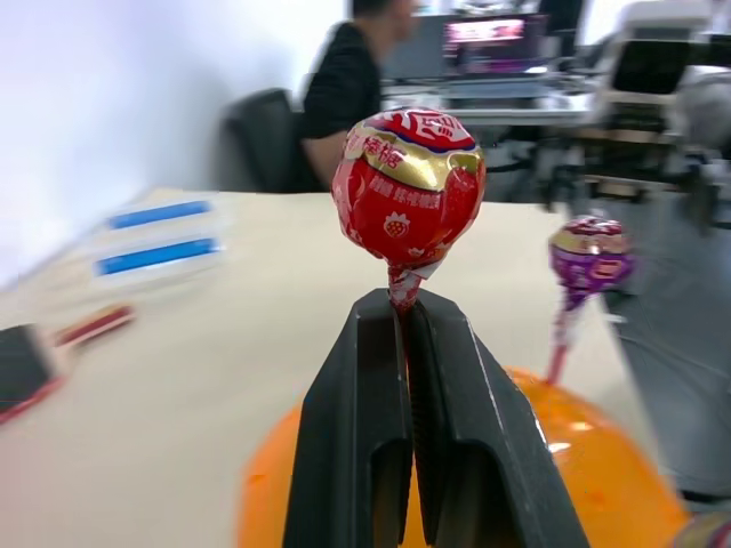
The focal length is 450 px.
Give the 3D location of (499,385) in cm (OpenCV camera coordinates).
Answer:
(2.1, 1.6, 6.7)

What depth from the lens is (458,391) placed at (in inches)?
2.54

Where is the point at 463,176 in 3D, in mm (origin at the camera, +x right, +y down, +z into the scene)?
(17, -17, 77)

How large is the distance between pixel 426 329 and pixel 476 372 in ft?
0.043

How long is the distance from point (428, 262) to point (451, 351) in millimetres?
17

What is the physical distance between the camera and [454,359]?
71 mm

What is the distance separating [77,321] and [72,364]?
0.282ft

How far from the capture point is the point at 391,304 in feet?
0.282

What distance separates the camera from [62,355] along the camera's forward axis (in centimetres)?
49.5

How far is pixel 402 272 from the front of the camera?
0.269 feet

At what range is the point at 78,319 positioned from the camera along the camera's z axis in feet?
1.819

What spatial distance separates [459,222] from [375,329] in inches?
0.92

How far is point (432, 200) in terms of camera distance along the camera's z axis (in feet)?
0.244

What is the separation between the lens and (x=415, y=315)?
8.5cm

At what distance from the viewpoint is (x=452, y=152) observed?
78 millimetres

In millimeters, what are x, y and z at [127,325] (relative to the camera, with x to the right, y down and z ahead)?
(-280, 60, 539)

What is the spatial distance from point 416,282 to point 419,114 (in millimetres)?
30

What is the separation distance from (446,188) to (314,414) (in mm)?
41
